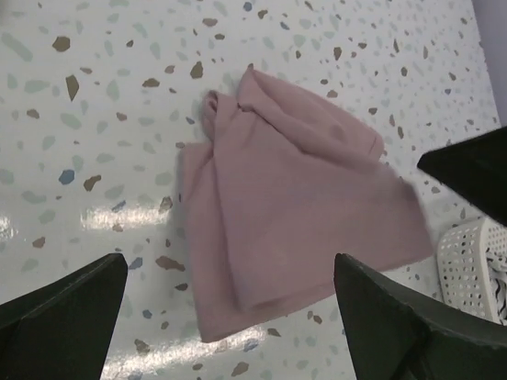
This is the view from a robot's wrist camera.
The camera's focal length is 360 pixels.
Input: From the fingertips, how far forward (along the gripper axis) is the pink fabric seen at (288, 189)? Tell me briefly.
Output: About 20.1 cm along the axis.
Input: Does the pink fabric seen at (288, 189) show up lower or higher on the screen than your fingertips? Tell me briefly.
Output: The pink fabric seen at (288, 189) is higher in the shot.
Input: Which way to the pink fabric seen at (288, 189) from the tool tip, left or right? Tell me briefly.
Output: Right, as far as I can tell.
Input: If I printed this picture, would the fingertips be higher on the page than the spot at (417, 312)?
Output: Yes.
